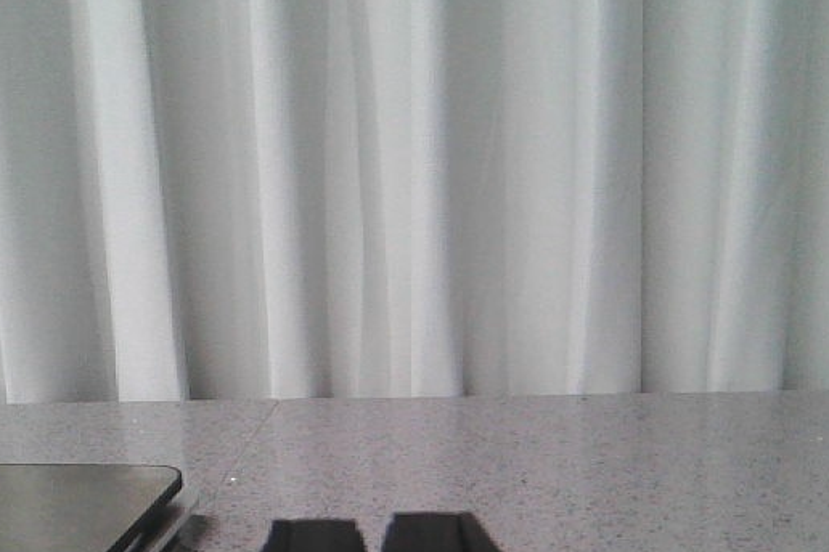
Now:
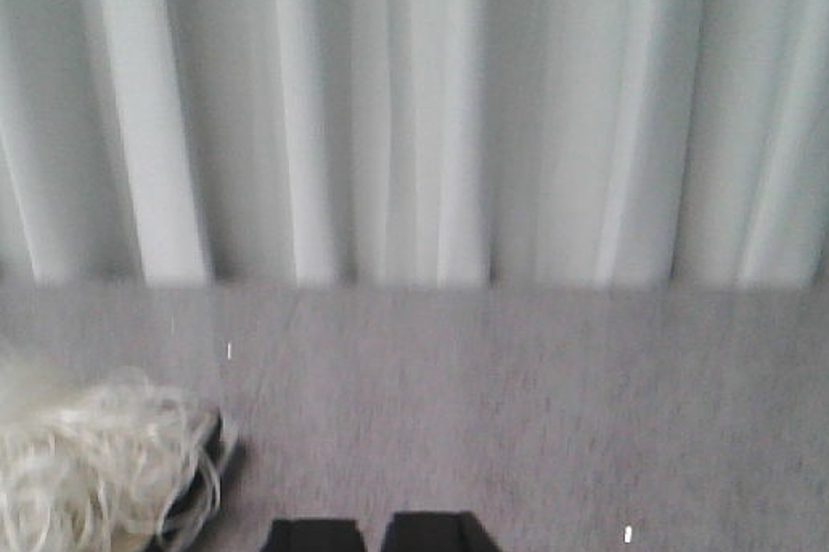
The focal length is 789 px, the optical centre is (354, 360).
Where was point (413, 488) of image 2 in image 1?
hidden
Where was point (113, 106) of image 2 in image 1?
[98, 235]
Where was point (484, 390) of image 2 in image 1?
[458, 471]
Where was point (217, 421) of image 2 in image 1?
[177, 478]
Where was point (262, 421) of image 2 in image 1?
[227, 500]
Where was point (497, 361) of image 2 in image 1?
[471, 450]
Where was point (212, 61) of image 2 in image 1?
[194, 192]
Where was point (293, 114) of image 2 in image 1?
[268, 234]
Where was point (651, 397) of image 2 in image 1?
[630, 471]
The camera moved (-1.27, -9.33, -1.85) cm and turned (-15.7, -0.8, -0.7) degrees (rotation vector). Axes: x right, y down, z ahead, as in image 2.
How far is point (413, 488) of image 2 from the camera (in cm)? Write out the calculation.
Match in image 1: hidden, so can't triangulate
Estimated depth ≈ 46.1 cm
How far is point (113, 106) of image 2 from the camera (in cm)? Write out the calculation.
Match in image 1: (98, 235)
Lens distortion: small
Corrected for the turn = (98, 235) rotated by (15.7, 0.8, 0.7) degrees = (91, -5)
Shift in y = -5 − 106 = -111 px
Pixels from centre = -5 − 360 = -365 px
Depth = (focal length × move down − pixels from centre × move ahead) / shift = (789 × (-9.33) − (-365) × (-1.85)) / (-111) = (-7361.37 − 675.25) / (-111) = -8036.62 / (-111) = 72.4 cm
